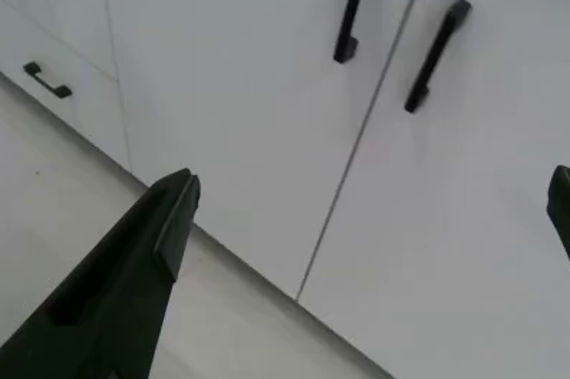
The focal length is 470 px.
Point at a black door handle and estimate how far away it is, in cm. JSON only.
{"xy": [454, 17], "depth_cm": 35.2}
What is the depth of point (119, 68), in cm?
74.1
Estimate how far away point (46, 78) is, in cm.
93.5
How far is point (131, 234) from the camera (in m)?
0.097
